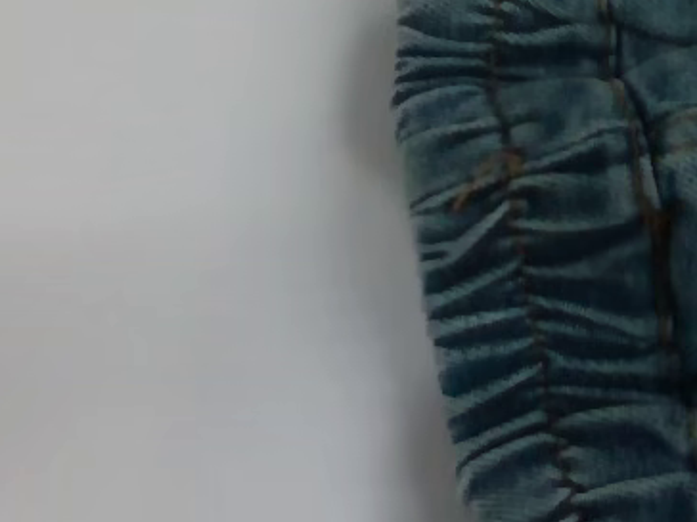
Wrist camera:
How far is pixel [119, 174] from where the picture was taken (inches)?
roughly 9.7 inches
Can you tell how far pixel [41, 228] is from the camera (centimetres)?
roughly 24.6 centimetres
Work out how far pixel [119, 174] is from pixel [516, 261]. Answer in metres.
roughly 0.086 metres
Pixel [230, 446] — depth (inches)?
roughly 9.0 inches
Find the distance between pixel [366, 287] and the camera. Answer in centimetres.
roughly 23.5 centimetres
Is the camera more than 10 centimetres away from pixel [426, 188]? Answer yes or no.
yes
